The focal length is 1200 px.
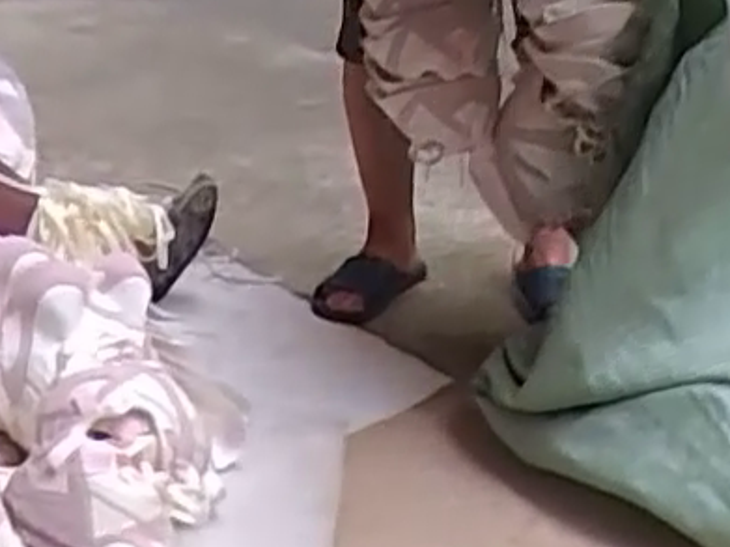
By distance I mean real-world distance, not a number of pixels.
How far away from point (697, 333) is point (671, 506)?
18.4 centimetres

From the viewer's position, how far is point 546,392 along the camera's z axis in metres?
1.315

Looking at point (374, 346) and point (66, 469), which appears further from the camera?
point (374, 346)

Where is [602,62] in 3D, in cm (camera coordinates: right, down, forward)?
(24.4, -21.7, 122.5)

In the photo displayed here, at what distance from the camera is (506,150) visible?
1433 millimetres

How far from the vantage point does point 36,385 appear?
1210 mm

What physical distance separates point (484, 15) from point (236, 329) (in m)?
0.607

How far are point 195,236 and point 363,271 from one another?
247 mm

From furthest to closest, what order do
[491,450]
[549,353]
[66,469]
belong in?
[491,450] → [549,353] → [66,469]

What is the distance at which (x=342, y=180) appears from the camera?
229.5 cm

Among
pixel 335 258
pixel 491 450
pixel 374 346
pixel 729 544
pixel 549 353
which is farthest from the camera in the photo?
pixel 335 258

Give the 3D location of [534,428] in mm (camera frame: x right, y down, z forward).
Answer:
(186, 168, 1311)

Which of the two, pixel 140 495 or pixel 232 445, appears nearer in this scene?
pixel 140 495

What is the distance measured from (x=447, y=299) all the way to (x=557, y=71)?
568 mm

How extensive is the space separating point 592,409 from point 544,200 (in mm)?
252

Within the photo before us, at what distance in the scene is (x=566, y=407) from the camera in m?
1.301

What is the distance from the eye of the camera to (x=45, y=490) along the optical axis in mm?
1027

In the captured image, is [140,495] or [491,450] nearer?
[140,495]

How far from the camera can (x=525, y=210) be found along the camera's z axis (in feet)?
4.722

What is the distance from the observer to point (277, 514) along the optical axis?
1.241 m

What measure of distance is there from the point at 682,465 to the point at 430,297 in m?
0.607

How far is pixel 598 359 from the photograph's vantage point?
1288 millimetres

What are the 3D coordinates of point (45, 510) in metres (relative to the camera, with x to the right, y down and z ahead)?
(-0.268, 0.199, 1.026)
